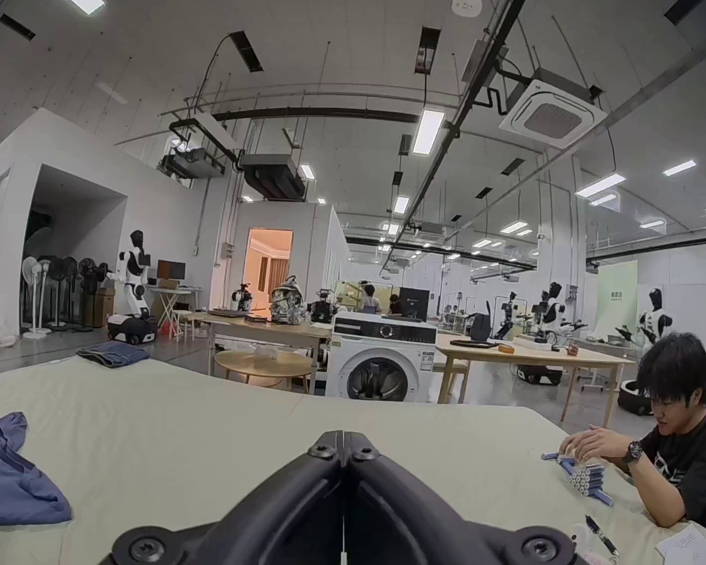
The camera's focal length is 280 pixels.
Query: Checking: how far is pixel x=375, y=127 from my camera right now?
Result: approximately 6.57 metres
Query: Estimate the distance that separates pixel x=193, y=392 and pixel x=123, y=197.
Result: approximately 5.11 metres
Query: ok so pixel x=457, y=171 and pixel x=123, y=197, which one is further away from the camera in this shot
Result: pixel x=457, y=171
